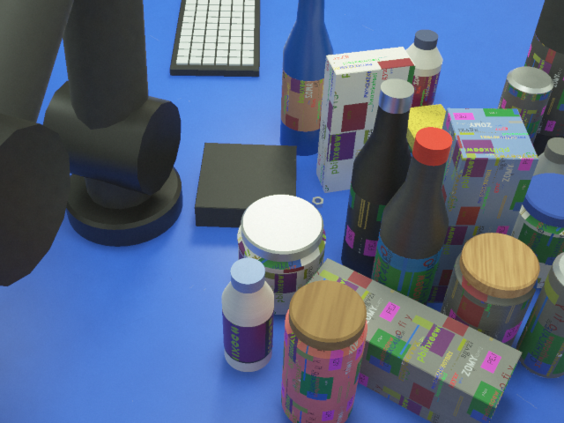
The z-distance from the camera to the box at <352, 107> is 794 millimeters.
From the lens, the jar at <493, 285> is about 619 millimeters away.
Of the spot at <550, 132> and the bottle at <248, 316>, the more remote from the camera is the spot at <550, 132>.
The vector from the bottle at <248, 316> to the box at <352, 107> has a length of 283 millimeters.
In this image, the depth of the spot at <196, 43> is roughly 1078 millimeters.
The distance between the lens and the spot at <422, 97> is 968 millimeters.
